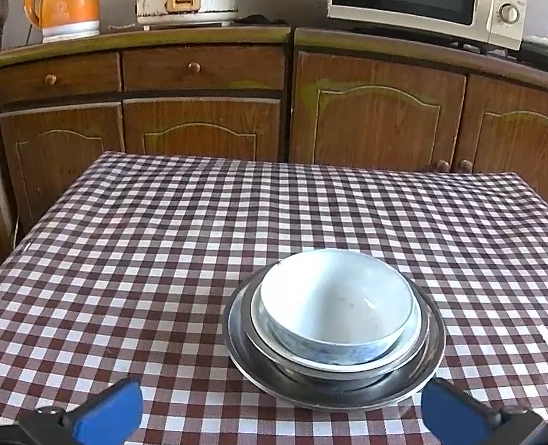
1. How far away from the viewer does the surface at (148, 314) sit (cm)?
43.5 centimeters, roughly.
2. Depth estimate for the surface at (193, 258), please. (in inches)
It's about 20.8 inches away.
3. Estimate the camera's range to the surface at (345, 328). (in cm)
Roughly 33.9 centimeters from the viewpoint.
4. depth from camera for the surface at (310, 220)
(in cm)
It's roughly 62.6 centimeters from the lens.
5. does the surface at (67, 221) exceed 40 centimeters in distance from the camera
Yep
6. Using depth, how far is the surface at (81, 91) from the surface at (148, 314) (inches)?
Somewhere around 28.4 inches.
